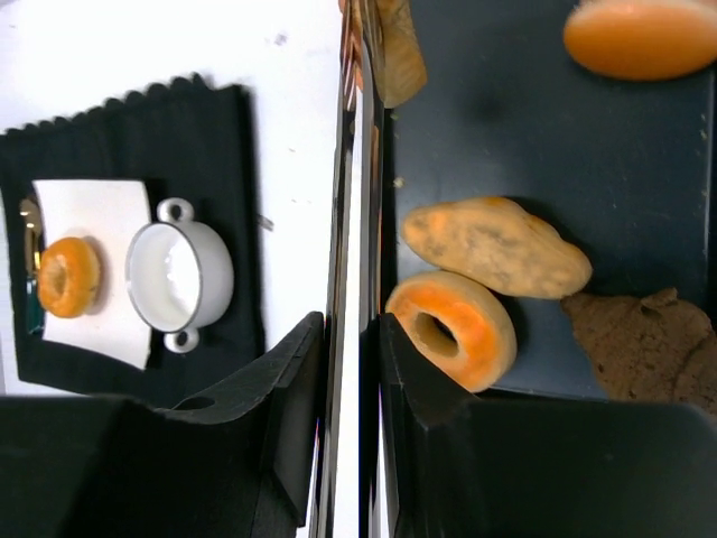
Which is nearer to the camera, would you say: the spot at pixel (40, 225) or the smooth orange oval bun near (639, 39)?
smooth orange oval bun near (639, 39)
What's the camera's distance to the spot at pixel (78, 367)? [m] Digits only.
0.572
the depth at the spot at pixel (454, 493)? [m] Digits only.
0.042
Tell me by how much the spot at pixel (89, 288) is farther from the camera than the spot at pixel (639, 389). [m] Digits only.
0.266
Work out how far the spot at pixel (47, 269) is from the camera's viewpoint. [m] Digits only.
0.519
